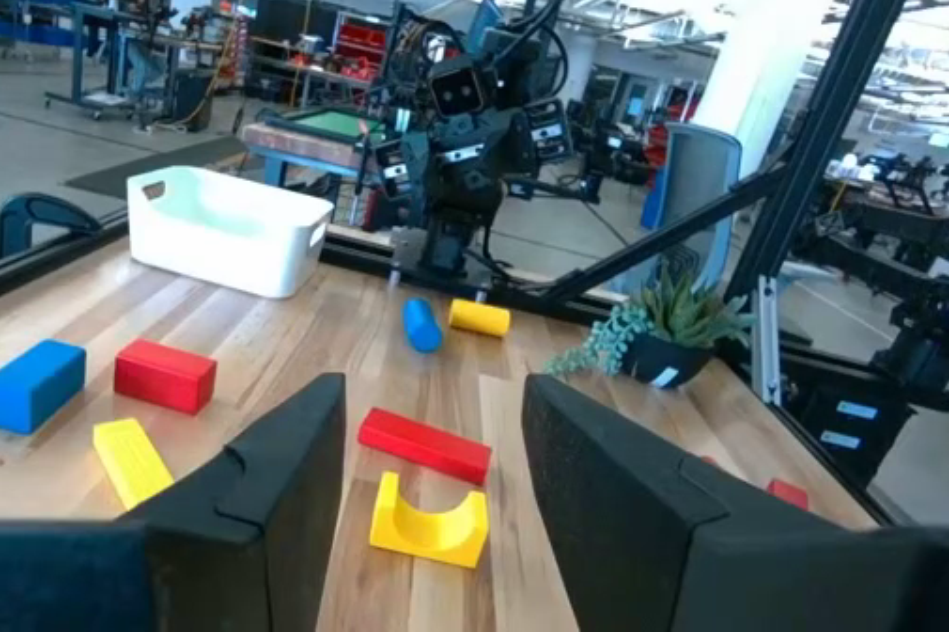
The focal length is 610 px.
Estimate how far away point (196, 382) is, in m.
0.404
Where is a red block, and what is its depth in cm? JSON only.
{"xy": [395, 435], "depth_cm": 41.9}
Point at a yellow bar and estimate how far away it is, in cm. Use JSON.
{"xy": [141, 478], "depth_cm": 32.7}
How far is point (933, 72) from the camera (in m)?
3.512
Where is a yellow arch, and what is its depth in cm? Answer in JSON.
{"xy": [442, 537], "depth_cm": 34.3}
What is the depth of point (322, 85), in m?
4.238
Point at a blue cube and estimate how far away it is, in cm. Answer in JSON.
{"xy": [36, 380], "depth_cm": 36.1}
